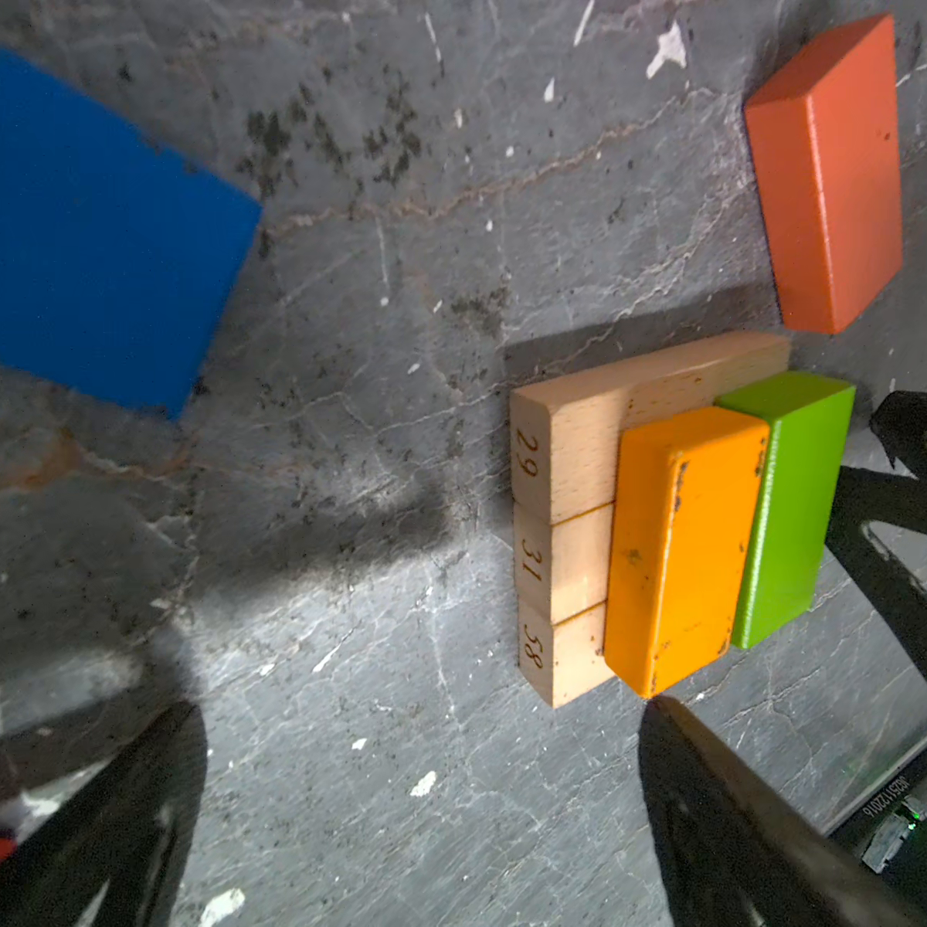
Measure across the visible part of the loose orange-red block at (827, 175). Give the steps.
Actual size ~ 3.7 cm
Edge pixels: (756, 178), (900, 172)
Size in pixels = sqrt((900 - 756)**2 + (178 - 172)**2) = 144 px
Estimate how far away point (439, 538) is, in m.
0.114
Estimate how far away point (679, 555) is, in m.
0.107
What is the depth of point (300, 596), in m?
0.103
